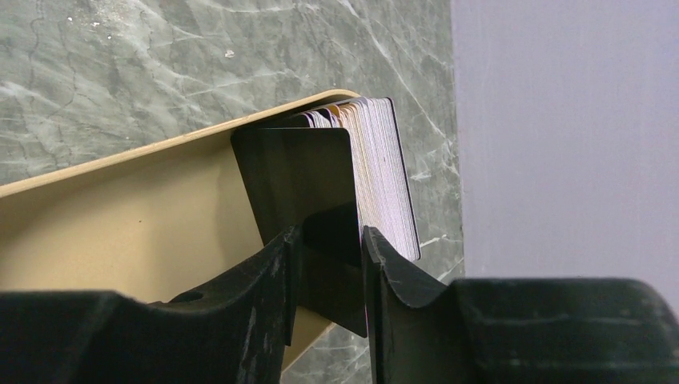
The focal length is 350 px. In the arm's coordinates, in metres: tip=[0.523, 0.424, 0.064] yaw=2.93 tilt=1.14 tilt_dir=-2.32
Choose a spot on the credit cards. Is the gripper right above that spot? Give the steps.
Credit cards: at (388, 159)
Spot straight below the gripper: (266, 227)
Error right in the image ≈ 0.025 m
Error up in the image ≈ 0.033 m
Image right, in the arm's axes = (cos(yaw), sin(yaw)) = (cos(2.93), sin(2.93)) = (-0.978, 0.210)
Image up, in the arm's axes = (-sin(yaw), cos(yaw)) = (-0.210, -0.978)
Move = error right * image right + error up * image up = 0.025 * (-0.978, 0.210) + 0.033 * (-0.210, -0.978) = (-0.031, -0.027) m
Goal = tip + move = (0.523, 0.424) + (-0.031, -0.027) = (0.492, 0.397) m
Distance to move = sqrt((-0.031)^2 + (-0.027)^2) = 0.041 m
Lined up (within 0.02 m)? 0.041 >= 0.02, so no
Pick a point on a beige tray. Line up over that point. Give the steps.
Beige tray: at (120, 208)
Spot straight below the gripper: (266, 227)
Error right in the image ≈ -0.067 m
Error up in the image ≈ 0.011 m
Image right, in the arm's axes = (cos(yaw), sin(yaw)) = (cos(2.93), sin(2.93)) = (-0.978, 0.210)
Image up, in the arm's axes = (-sin(yaw), cos(yaw)) = (-0.210, -0.978)
Move = error right * image right + error up * image up = -0.067 * (-0.978, 0.210) + 0.011 * (-0.210, -0.978) = (0.063, -0.025) m
Goal = tip + move = (0.523, 0.424) + (0.063, -0.025) = (0.586, 0.399) m
Distance to move = sqrt(0.063^2 + (-0.025)^2) = 0.068 m
Lined up to begin with (within 0.02 m)? 0.068 >= 0.02, so no
